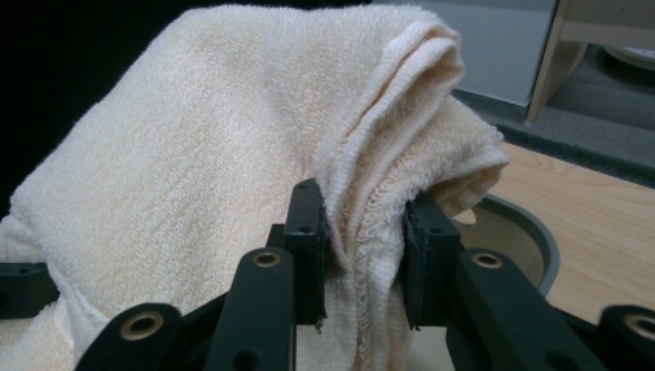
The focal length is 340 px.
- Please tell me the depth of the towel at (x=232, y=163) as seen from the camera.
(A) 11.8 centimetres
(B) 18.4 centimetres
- A
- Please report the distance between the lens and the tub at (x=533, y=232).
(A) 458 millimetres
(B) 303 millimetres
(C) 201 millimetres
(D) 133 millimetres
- C
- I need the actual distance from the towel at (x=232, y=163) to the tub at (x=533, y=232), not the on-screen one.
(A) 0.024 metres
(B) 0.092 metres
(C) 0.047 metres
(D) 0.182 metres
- D
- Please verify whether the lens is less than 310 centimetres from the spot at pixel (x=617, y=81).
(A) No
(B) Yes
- B
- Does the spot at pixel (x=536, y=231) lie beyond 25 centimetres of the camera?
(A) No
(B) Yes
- A
